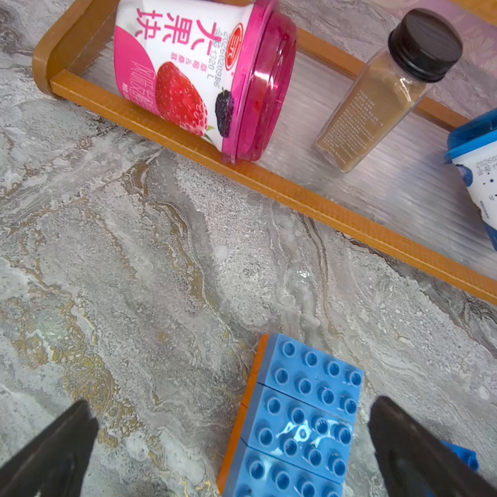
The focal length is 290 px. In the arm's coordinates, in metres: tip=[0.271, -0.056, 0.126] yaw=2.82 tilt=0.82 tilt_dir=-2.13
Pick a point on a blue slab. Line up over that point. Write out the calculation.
Blue slab: pixel (266, 482)
Going straight down, the gripper lands at: (193, 379)
Gap right in the image: about 0.038 m
Gap up in the image: about -0.047 m
Image right, in the arm's axes = (cos(yaw), sin(yaw)) = (cos(2.82), sin(2.82)) = (-0.949, 0.316)
Image up, in the arm's axes = (-sin(yaw), cos(yaw)) = (-0.316, -0.949)
Move = gap right * image right + gap up * image up = 0.038 * (-0.949, 0.316) + (-0.047) * (-0.316, -0.949) = (-0.021, 0.057) m
Target = tip + move = (0.271, -0.056) + (-0.021, 0.057) = (0.250, 0.001) m
Length of the move = sqrt((-0.021)^2 + 0.057^2) = 0.061 m
Lined up already (within 0.02 m)? 0.061 >= 0.02, so no
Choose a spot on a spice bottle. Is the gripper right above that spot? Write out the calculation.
Spice bottle: pixel (421, 51)
Going straight down, the gripper lands at: (193, 379)
Gap right in the image: about 0.112 m
Gap up in the image: about 0.174 m
Image right, in the arm's axes = (cos(yaw), sin(yaw)) = (cos(2.82), sin(2.82)) = (-0.949, 0.316)
Image up, in the arm's axes = (-sin(yaw), cos(yaw)) = (-0.316, -0.949)
Move = gap right * image right + gap up * image up = 0.112 * (-0.949, 0.316) + 0.174 * (-0.316, -0.949) = (-0.161, -0.130) m
Target = tip + move = (0.271, -0.056) + (-0.161, -0.130) = (0.110, -0.186) m
Length of the move = sqrt((-0.161)^2 + (-0.130)^2) = 0.207 m
Lined up (within 0.02 m)? 0.207 >= 0.02, so no
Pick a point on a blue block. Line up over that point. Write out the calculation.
Blue block: pixel (300, 371)
Going straight down, the gripper lands at: (193, 379)
Gap right in the image: about 0.063 m
Gap up in the image: about 0.006 m
Image right, in the arm's axes = (cos(yaw), sin(yaw)) = (cos(2.82), sin(2.82)) = (-0.949, 0.316)
Image up, in the arm's axes = (-sin(yaw), cos(yaw)) = (-0.316, -0.949)
Move = gap right * image right + gap up * image up = 0.063 * (-0.949, 0.316) + 0.006 * (-0.316, -0.949) = (-0.062, 0.014) m
Target = tip + move = (0.271, -0.056) + (-0.062, 0.014) = (0.209, -0.042) m
Length of the move = sqrt((-0.062)^2 + 0.014^2) = 0.064 m
Lined up already (within 0.02 m)? 0.064 >= 0.02, so no
